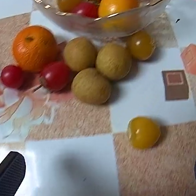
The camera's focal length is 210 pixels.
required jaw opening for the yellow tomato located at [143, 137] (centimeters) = 2.2
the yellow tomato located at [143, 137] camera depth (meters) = 0.126
